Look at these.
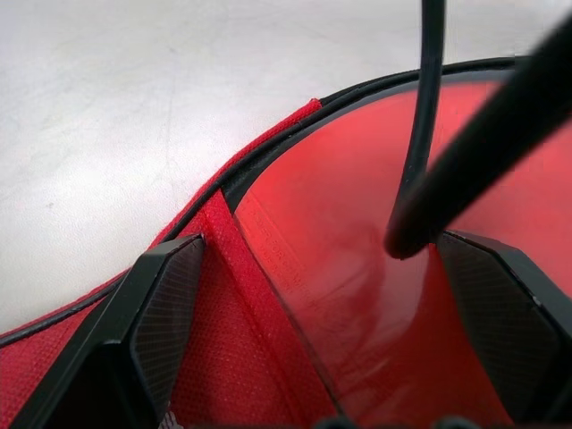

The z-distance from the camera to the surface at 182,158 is 0.14 metres.
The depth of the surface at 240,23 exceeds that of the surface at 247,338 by 0.09 metres.
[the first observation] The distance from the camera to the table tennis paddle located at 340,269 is 0.10 metres.
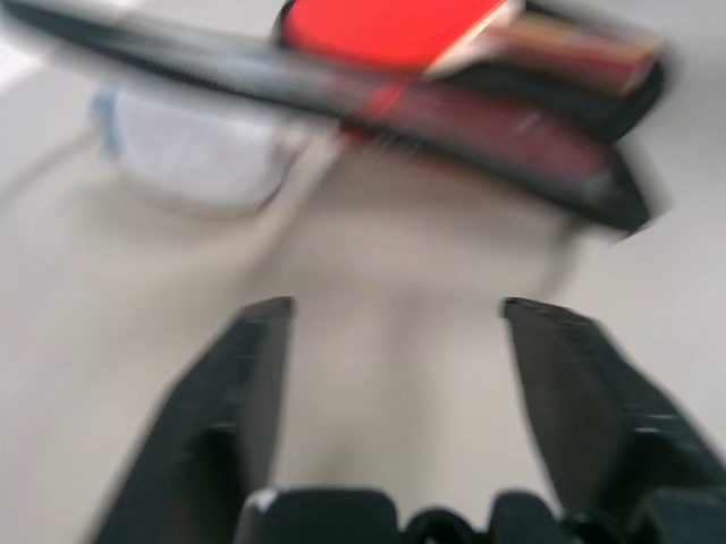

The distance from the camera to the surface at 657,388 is 0.07 metres.
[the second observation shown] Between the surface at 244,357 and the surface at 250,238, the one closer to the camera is the surface at 244,357.
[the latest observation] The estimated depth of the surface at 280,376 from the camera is 0.09 metres.
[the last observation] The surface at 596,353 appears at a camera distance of 0.07 metres.
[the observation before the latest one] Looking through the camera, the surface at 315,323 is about 0.09 metres away.
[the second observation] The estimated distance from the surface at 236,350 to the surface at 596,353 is 0.06 metres.
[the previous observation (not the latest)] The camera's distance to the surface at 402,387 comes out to 0.08 metres.
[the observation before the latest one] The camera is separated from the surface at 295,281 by 0.10 metres.
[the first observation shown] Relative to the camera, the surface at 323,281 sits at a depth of 0.10 metres.
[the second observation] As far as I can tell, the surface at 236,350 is 0.07 metres from the camera.
